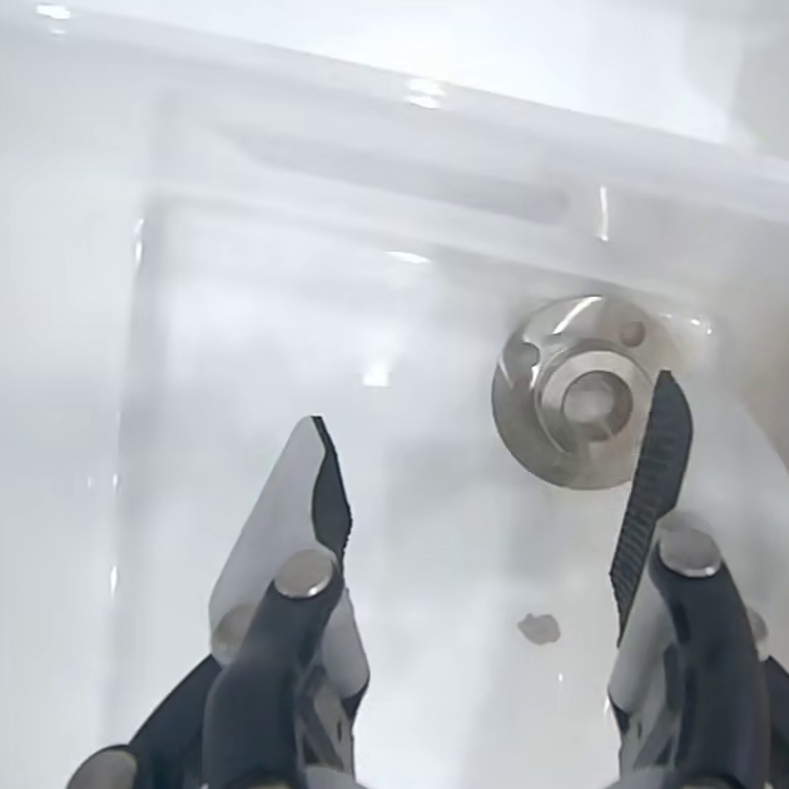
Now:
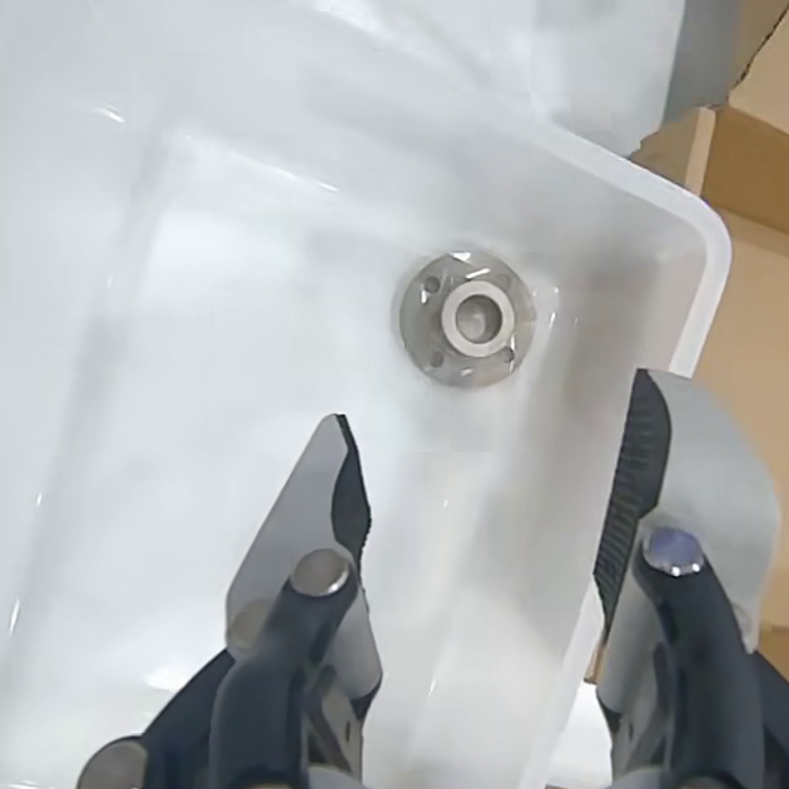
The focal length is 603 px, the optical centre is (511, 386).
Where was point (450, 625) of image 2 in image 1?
hidden
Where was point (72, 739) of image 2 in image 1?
out of view
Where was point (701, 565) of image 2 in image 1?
on the gripper
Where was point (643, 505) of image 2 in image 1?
on the gripper
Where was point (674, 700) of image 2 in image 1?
on the gripper
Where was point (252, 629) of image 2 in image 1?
on the gripper
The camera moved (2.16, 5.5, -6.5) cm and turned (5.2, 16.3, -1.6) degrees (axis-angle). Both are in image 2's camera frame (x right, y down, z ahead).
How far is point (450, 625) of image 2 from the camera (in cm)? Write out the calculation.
In image 1: hidden, so can't triangulate
Estimated depth ≈ 27.3 cm
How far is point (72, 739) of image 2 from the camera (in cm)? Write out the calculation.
In image 1: out of view, so can't triangulate
Estimated depth ≈ 23.5 cm
